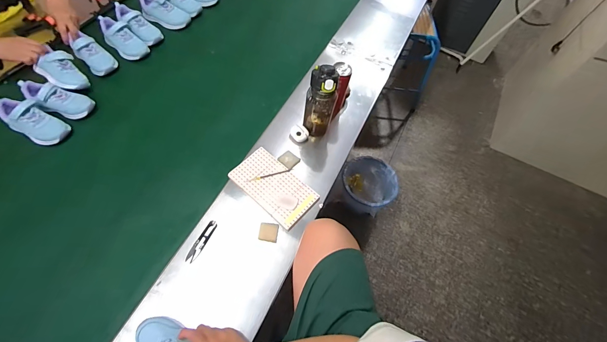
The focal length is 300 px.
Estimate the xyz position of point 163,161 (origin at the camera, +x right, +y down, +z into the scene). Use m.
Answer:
(-0.385, -0.027, 0.796)

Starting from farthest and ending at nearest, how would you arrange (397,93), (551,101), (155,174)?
(397,93) > (551,101) > (155,174)

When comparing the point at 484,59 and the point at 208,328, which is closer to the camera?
the point at 208,328

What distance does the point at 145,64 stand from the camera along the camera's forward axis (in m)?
0.968

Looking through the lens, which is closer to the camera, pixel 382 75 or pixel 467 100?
pixel 382 75

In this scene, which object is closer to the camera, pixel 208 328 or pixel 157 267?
pixel 208 328

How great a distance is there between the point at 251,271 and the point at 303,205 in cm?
19.6

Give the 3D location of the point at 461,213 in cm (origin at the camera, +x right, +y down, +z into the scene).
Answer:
(85.8, 22.8, 165.1)

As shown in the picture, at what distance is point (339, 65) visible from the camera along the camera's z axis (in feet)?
2.618

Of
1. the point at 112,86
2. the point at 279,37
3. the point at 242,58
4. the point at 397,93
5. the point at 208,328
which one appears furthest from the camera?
the point at 397,93

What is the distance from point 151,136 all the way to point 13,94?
1.490 ft

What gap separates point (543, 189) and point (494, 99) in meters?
0.690

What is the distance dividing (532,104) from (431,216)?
0.830 m

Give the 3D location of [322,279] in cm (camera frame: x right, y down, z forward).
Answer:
(3.6, 21.2, 58.6)

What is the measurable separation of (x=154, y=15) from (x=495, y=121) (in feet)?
6.616

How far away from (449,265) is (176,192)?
52.51 inches

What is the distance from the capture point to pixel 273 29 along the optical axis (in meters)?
1.166

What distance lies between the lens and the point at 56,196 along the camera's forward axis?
85.7 cm

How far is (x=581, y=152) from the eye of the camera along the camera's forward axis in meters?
1.667

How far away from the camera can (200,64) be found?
3.234 ft

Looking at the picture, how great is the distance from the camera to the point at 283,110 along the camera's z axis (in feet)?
2.898

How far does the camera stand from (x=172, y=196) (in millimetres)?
750

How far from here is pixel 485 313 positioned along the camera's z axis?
1.408 m
